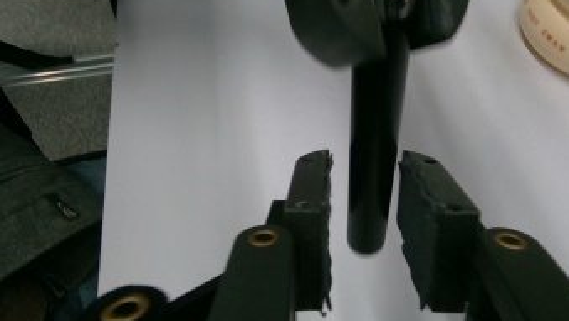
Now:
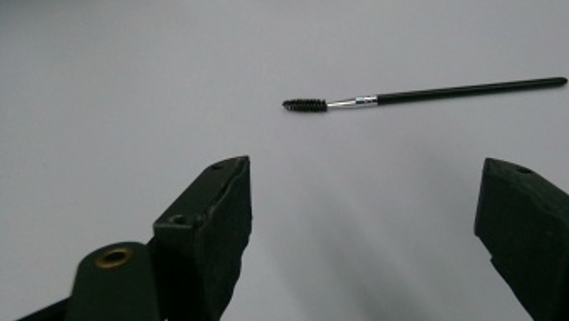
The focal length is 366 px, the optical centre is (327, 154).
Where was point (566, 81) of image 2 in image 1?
out of view
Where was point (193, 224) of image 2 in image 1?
on the gripper
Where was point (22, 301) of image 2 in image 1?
out of view
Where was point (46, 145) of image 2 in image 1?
[210, 236]
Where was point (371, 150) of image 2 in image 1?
out of view
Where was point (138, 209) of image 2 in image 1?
out of view
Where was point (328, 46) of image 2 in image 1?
out of view
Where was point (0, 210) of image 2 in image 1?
out of view
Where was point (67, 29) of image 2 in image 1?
[264, 55]
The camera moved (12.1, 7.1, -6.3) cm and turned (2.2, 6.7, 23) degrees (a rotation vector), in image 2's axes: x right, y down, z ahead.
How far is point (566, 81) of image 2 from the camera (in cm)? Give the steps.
Same point in image 1: out of view, so can't triangulate
Estimated depth ≈ 20.8 cm
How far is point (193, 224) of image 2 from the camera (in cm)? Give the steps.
Same point in image 1: it moves with the camera, so can't triangulate
Estimated depth ≈ 7.1 cm
